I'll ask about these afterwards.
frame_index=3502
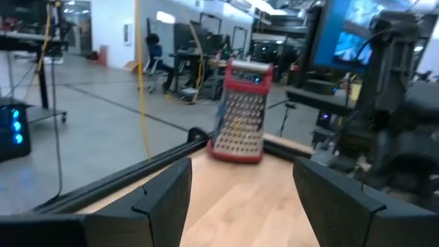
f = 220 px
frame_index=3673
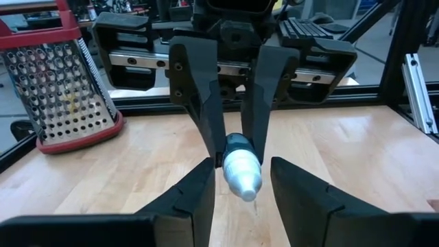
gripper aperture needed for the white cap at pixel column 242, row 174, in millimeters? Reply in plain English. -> I'd estimate 15 mm.
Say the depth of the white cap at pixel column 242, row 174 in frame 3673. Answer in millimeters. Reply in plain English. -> That's 91 mm.
